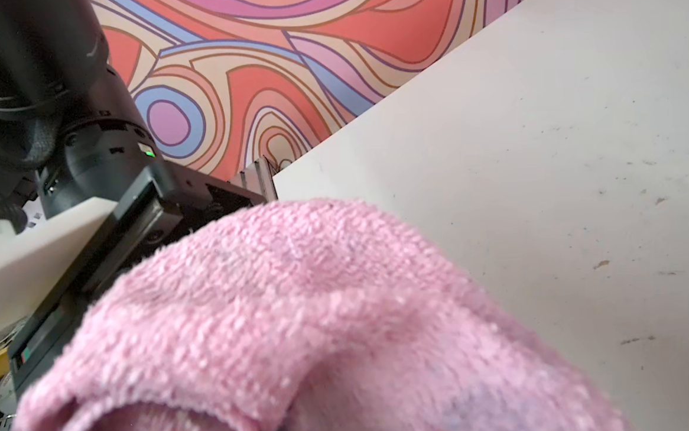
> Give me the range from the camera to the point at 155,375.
I'd say 5.9 cm.
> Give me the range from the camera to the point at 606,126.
I'd say 42.4 cm.
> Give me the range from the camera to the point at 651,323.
I'd say 32.5 cm.
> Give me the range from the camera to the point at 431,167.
I'd say 48.7 cm.
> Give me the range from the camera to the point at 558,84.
I'd say 47.6 cm.
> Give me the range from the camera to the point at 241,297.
I'd say 7.4 cm.
